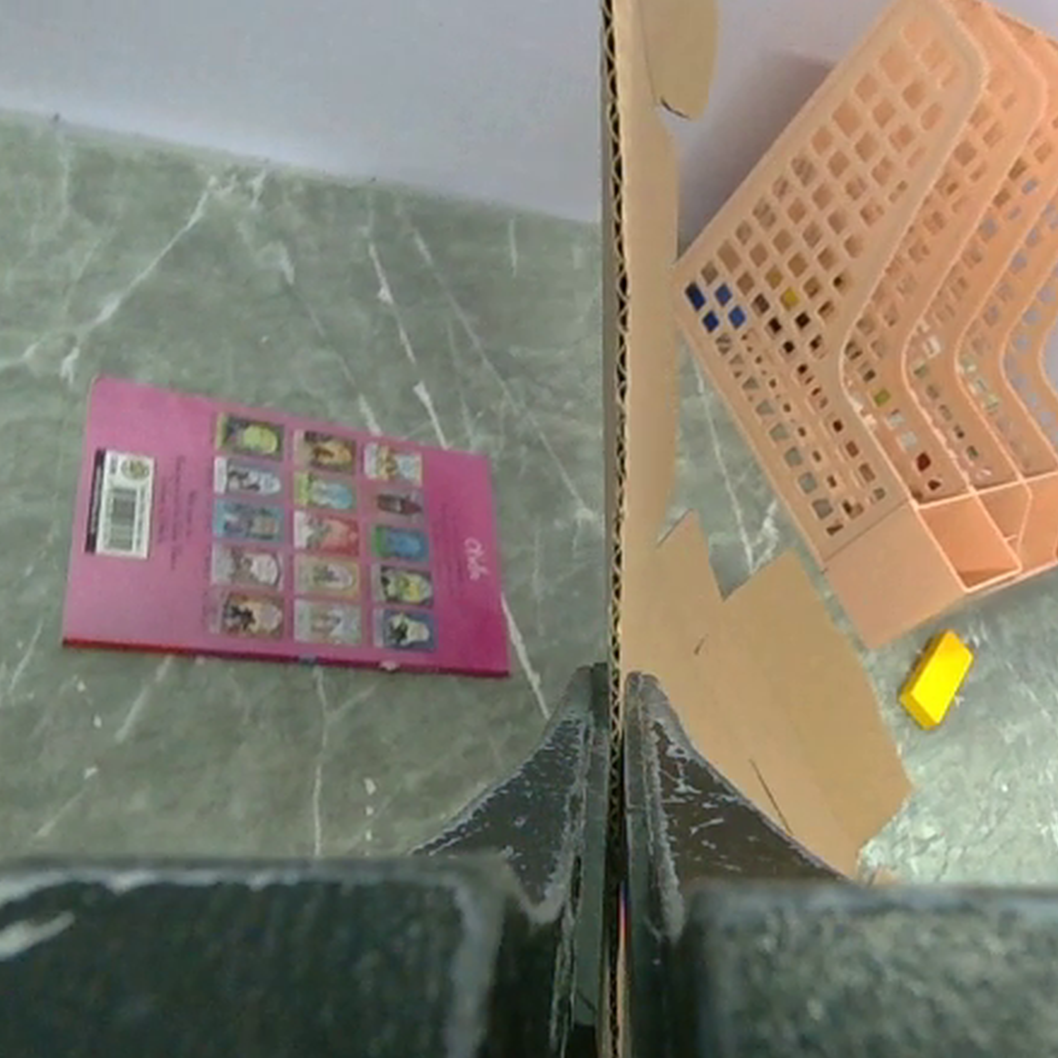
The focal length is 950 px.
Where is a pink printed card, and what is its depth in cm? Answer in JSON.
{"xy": [249, 531], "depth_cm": 43.2}
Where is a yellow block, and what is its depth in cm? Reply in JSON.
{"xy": [929, 692], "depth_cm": 64.4}
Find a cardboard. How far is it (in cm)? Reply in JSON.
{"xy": [767, 688], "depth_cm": 57.6}
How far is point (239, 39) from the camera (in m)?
0.510
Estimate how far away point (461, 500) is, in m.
0.512
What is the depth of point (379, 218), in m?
0.597
